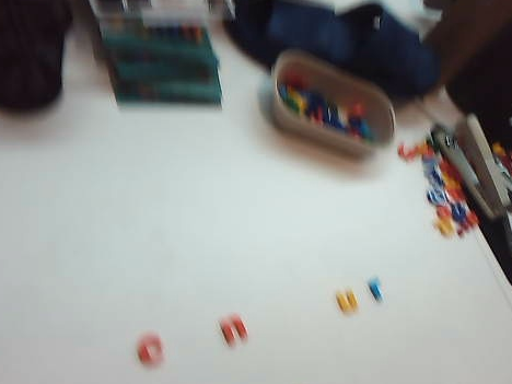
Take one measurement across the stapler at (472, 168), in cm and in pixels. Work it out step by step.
Real span ~ 15.8 cm
Edges: (455, 129), (494, 218)
Span in the image = sqrt((494 - 455)**2 + (218 - 129)**2) = 97 px
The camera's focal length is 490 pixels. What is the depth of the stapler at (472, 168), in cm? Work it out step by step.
Depth = focal length * real span / span in the image = 490 * 15.8 / 97 = 79.8 cm
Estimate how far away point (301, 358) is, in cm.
53.4
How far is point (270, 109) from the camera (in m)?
0.688
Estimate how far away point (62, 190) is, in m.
0.507
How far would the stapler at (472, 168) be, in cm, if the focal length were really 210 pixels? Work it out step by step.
Depth = focal length * real span / span in the image = 210 * 15.8 / 97 = 34.2 cm
